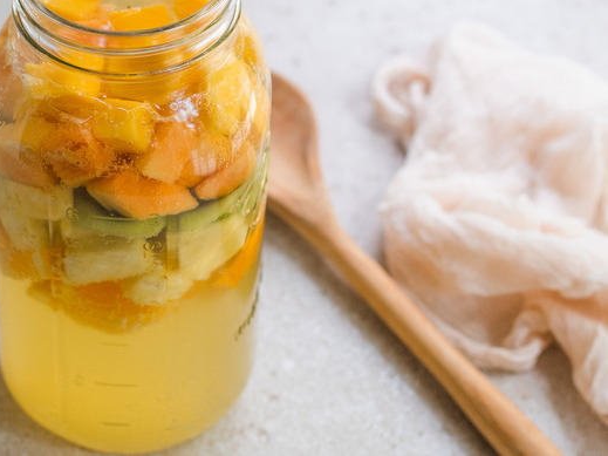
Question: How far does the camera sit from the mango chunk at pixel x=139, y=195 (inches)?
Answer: 20.6 in

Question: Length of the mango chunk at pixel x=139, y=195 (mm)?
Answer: 40 mm

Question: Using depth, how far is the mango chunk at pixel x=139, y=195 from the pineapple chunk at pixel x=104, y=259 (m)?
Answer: 0.034 m

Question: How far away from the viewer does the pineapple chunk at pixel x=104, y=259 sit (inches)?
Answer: 21.4 in

